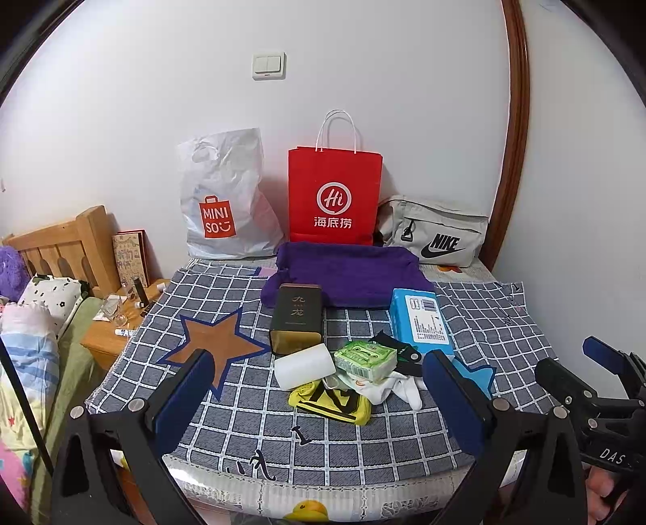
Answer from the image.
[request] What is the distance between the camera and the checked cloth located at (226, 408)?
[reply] The depth at the checked cloth located at (226, 408) is 29.8cm.
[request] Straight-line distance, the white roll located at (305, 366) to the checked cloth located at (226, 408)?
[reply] The white roll located at (305, 366) and the checked cloth located at (226, 408) are 13.0cm apart.
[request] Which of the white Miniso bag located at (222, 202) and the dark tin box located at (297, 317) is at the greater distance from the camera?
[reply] Of the pair the white Miniso bag located at (222, 202) and the dark tin box located at (297, 317), the one farther out is the white Miniso bag.
